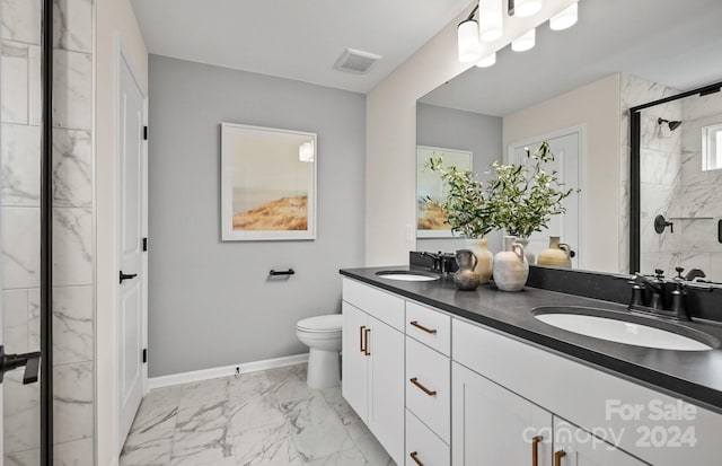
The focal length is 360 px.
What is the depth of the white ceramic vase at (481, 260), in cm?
176.5
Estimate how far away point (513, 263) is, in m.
1.573
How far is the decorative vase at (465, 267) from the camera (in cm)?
165.2
